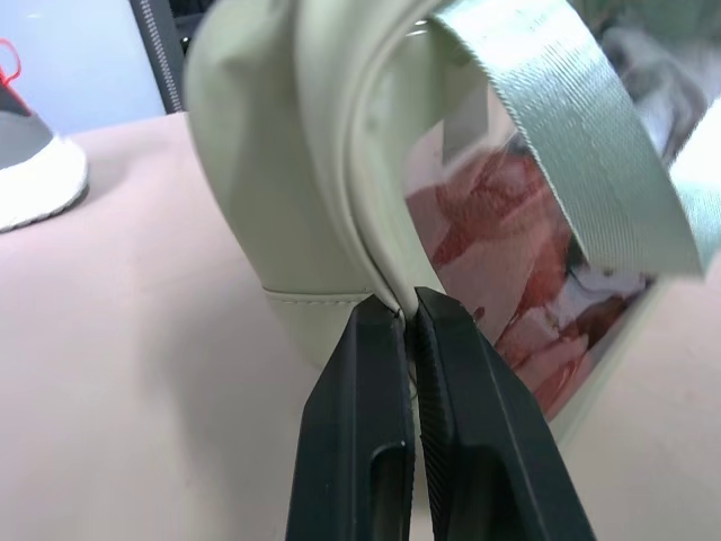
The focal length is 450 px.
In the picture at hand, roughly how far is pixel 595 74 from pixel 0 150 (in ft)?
1.206

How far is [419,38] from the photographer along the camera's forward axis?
0.088 metres

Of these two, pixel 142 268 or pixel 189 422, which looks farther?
pixel 142 268

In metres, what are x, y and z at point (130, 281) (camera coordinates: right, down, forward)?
(-0.134, 0.005, 0.257)

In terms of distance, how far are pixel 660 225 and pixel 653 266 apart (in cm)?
1.1

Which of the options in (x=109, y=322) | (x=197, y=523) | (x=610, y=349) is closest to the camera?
(x=197, y=523)

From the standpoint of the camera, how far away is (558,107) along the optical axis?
93mm

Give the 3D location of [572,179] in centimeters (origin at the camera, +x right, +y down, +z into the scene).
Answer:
(4.8, -2.1, 10.0)

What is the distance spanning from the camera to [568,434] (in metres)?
0.151

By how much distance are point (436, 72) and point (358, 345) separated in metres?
0.061

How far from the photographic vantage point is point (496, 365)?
6.8 cm

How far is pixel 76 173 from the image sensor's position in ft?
1.107

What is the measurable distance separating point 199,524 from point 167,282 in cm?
14.9

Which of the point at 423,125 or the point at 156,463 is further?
the point at 156,463

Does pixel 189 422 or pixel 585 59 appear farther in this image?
pixel 189 422

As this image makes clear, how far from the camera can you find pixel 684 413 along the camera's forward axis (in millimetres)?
154

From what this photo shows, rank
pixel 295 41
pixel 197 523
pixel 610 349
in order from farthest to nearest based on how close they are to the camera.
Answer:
pixel 610 349 → pixel 197 523 → pixel 295 41

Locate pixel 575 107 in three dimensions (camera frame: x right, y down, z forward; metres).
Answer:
(0.046, -0.035, 0.094)

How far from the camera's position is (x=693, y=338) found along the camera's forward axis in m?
0.180

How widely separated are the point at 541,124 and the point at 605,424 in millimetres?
112

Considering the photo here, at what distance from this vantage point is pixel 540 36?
90mm

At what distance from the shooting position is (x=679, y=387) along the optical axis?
0.162 metres

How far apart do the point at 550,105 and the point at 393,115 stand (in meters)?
0.035
